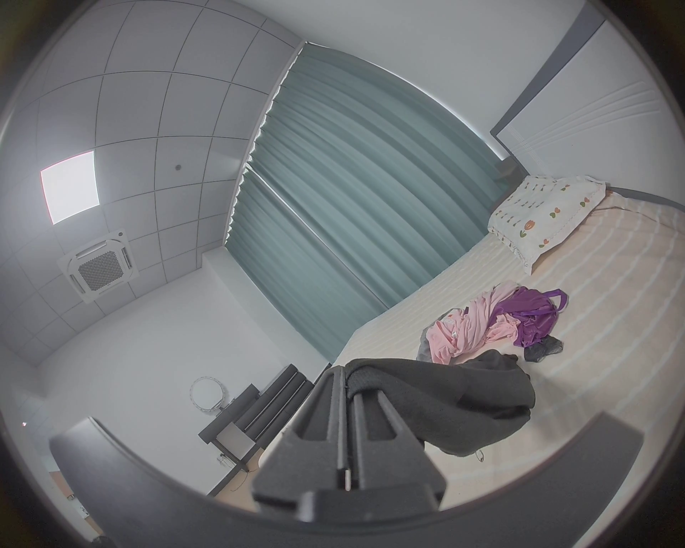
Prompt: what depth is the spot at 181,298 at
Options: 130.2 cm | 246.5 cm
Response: 246.5 cm

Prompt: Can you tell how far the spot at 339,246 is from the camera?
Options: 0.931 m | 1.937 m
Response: 1.937 m

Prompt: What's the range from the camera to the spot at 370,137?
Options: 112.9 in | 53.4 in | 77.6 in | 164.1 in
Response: 53.4 in

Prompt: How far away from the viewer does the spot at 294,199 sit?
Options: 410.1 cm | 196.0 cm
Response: 196.0 cm

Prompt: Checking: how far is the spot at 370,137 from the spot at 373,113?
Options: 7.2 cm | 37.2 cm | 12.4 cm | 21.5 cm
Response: 21.5 cm

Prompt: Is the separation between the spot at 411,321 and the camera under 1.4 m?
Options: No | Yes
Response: Yes

